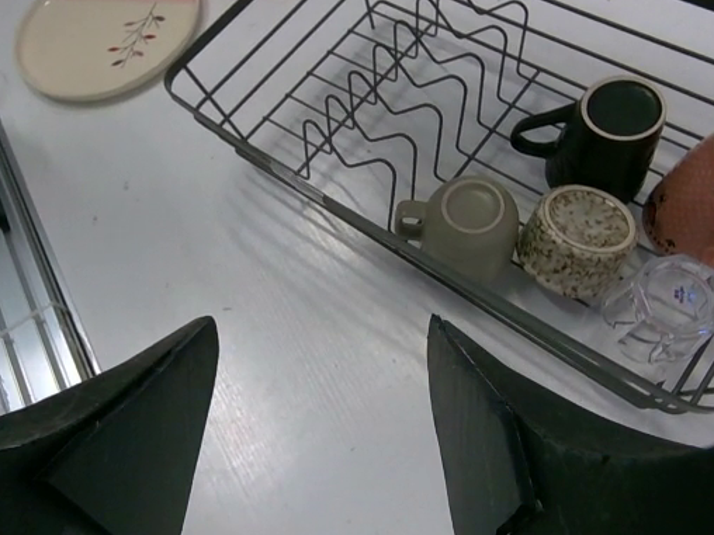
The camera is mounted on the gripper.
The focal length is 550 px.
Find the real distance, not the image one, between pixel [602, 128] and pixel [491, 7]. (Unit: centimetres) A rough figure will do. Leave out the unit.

24

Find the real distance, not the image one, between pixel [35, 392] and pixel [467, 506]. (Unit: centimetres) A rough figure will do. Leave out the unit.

43

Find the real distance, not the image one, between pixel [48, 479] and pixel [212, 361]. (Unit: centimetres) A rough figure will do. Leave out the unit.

8

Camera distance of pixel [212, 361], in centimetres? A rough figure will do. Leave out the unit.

15

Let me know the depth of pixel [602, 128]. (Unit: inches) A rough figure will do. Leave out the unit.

14

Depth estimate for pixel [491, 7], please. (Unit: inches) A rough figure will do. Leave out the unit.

21

